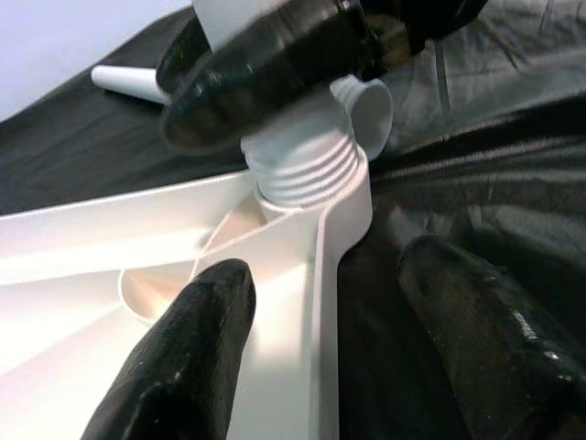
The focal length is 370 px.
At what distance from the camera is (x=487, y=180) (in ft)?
0.580

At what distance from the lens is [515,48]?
0.239 meters

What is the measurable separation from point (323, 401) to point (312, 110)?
3.45 inches

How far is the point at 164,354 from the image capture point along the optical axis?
61mm

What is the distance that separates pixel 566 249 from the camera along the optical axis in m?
0.141

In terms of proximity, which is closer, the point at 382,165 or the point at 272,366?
the point at 272,366

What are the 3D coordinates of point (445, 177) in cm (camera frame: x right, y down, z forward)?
(7.5, -2.2, 18.6)

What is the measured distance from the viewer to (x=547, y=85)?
0.206 meters

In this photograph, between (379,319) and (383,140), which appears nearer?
(379,319)

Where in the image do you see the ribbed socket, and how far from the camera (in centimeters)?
[308, 174], 13.4 centimeters

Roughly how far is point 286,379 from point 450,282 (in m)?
0.065

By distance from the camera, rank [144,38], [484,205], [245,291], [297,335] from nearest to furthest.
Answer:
[245,291] < [297,335] < [484,205] < [144,38]

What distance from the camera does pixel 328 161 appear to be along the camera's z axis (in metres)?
0.134

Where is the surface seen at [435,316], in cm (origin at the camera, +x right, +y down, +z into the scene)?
(3.3, 2.3, 8.7)

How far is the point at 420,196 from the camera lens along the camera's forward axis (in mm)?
182

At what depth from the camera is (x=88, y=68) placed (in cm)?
50.7

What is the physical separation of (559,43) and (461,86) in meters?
0.068

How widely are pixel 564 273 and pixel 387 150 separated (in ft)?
0.343
